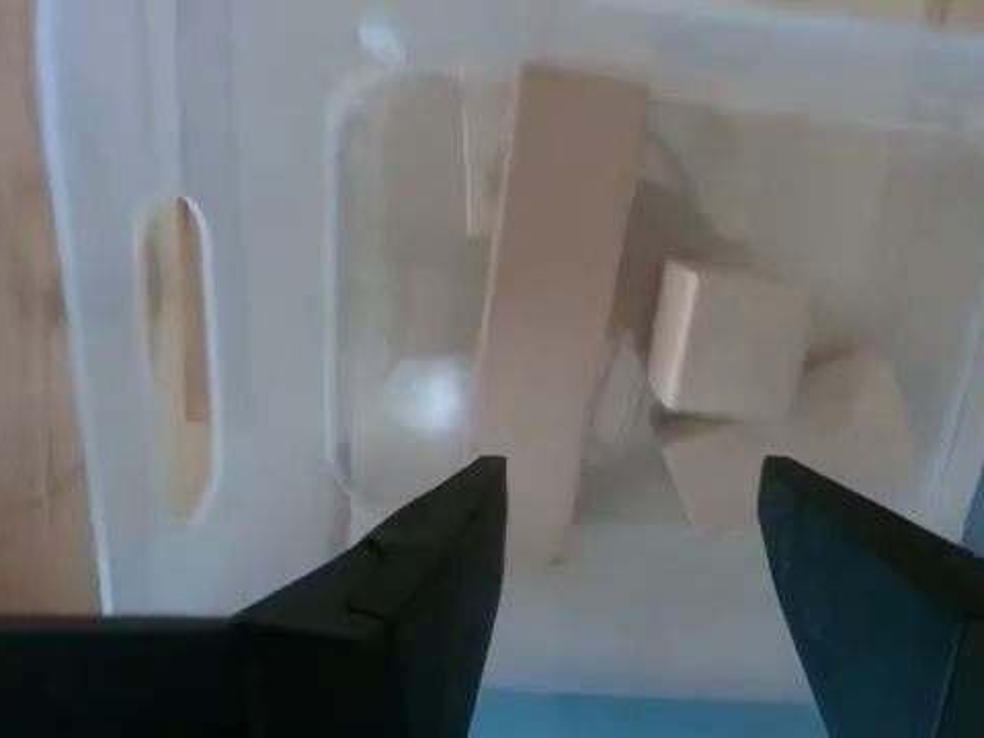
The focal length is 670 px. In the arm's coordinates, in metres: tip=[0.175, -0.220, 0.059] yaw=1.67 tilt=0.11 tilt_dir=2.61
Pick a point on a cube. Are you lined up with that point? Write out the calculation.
Cube: at (730, 337)
Going straight down, the gripper lands at: (605, 379)
Gap right in the picture ≈ 0.024 m
Gap up in the picture ≈ 0.017 m
Picture right, in the arm's axes = (cos(yaw), sin(yaw)) = (cos(1.67), sin(1.67)) = (-0.099, 0.995)
Picture up, in the arm's axes = (-sin(yaw), cos(yaw)) = (-0.995, -0.099)
Move = gap right × picture right + gap up × picture up = 0.024 × (-0.099, 0.995) + 0.017 × (-0.995, -0.099) = (-0.019, 0.022) m
Goal = tip + move = (0.175, -0.220) + (-0.019, 0.022) = (0.156, -0.198) m
Distance to move = √((-0.019)² + 0.022²) = 0.029 m
Lined up (within 0.02 m)? 0.029 ≥ 0.02, so no
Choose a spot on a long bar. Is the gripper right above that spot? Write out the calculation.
Long bar: at (554, 288)
Going straight down, the gripper lands at: (605, 379)
Gap right in the picture ≈ -0.013 m
Gap up in the picture ≈ 0.026 m
Picture right, in the arm's axes = (cos(yaw), sin(yaw)) = (cos(1.67), sin(1.67)) = (-0.099, 0.995)
Picture up, in the arm's axes = (-sin(yaw), cos(yaw)) = (-0.995, -0.099)
Move = gap right × picture right + gap up × picture up = -0.013 × (-0.099, 0.995) + 0.026 × (-0.995, -0.099) = (-0.025, -0.016) m
Goal = tip + move = (0.175, -0.220) + (-0.025, -0.016) = (0.150, -0.236) m
Distance to move = √((-0.025)² + (-0.016)²) = 0.030 m
Lined up (within 0.02 m)? 0.030 ≥ 0.02, so no
